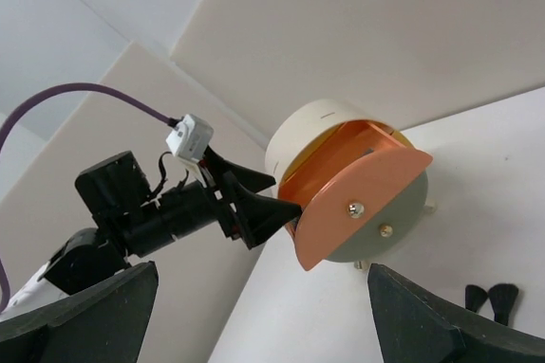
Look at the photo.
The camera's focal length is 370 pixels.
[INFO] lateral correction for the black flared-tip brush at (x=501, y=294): right
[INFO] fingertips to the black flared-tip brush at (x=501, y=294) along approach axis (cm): 15.1
